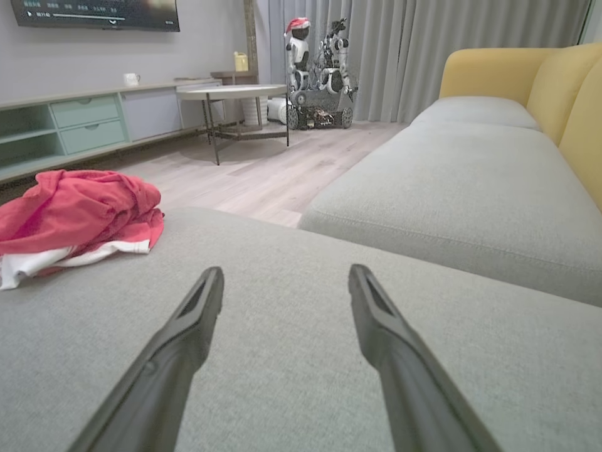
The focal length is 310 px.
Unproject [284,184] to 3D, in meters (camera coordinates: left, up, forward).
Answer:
(0.099, 0.239, 1.805)

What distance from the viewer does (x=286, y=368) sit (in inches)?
9.32

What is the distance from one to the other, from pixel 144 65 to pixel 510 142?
265.6cm

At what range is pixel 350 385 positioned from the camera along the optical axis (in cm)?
22.4

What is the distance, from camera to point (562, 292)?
466 mm

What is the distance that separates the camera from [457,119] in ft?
4.938

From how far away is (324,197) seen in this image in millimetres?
677

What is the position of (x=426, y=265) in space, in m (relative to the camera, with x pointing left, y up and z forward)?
(-0.154, -0.050, 0.389)

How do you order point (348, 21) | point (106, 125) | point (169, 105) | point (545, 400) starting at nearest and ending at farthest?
point (545, 400), point (106, 125), point (169, 105), point (348, 21)

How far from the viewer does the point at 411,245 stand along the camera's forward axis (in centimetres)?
55.2

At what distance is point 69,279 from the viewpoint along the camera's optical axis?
1.180ft

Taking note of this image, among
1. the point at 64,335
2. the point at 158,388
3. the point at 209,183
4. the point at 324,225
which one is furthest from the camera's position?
the point at 209,183

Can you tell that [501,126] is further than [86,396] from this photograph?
Yes

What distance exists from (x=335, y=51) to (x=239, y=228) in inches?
129.96

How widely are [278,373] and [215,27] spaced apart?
364.4 centimetres

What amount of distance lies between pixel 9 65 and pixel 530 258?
2.616 meters

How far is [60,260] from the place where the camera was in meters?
0.376

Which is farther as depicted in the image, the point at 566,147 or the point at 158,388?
the point at 566,147

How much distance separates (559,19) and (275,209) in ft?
10.254

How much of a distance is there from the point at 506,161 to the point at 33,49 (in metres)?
2.559

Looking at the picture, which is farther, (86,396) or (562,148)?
(562,148)

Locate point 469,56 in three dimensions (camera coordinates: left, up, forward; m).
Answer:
(-1.257, 1.264, 2.451)

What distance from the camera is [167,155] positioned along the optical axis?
8.079ft
